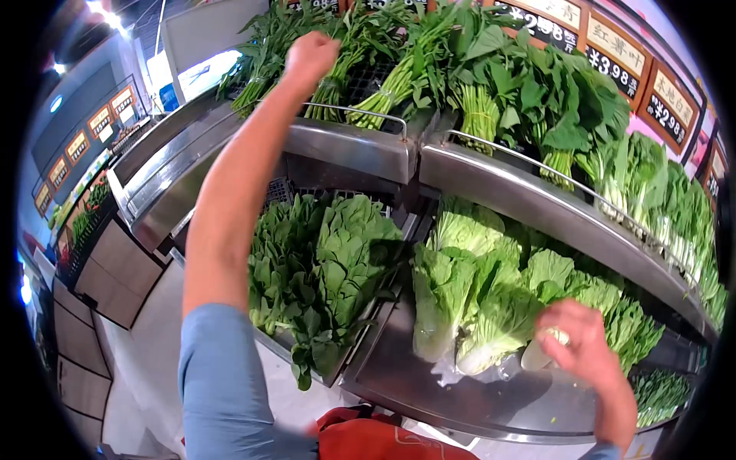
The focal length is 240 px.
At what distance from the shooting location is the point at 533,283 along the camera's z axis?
0.409m

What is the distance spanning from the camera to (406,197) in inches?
29.31

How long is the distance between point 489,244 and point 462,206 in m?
0.108

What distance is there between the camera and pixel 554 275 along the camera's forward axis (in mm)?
396

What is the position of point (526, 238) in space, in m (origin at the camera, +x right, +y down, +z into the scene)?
(0.374, 0.017, 0.506)

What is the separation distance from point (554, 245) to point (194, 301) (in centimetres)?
63.5

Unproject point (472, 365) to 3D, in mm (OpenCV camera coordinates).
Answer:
(217, 305, 442)

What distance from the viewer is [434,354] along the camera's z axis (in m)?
0.466

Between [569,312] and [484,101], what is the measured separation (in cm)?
33.0

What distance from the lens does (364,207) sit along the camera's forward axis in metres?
0.589

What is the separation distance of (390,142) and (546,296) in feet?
1.430

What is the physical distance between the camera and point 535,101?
0.256m

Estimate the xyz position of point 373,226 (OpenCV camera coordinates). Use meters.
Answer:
(-0.011, -0.014, 0.597)

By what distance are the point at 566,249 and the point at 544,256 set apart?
0.294ft

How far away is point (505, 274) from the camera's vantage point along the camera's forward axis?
1.415 ft

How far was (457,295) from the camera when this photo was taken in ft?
1.411

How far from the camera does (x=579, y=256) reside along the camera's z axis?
420 millimetres

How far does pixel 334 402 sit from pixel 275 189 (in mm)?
1177
